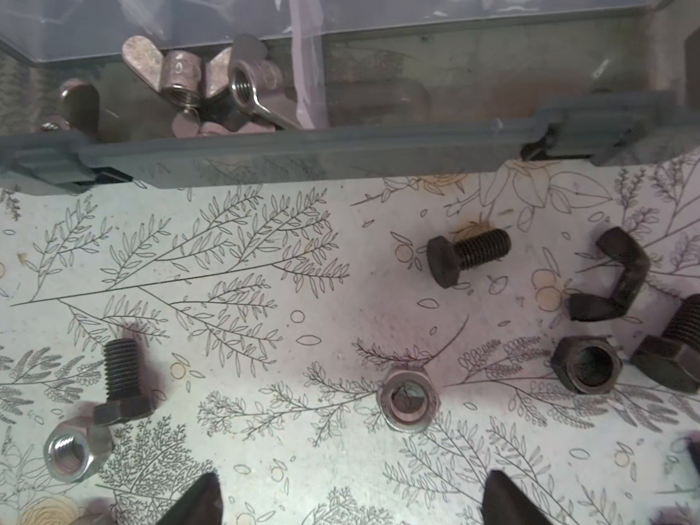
Give the horizontal direction the grey organiser box located at column 645, row 78 has to move in to be centred in the image.
left
With the black screw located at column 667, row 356 as the reference, is the grey organiser box located at column 645, row 78 down or up on screen?
up
After the gripper moves 3 centimetres in its pointing direction, are the fingertips beyond the point level with the black screw? Write 1 for yes and 0 for no.
0
In the camera view, which horizontal direction from the gripper is the black screw in?
right
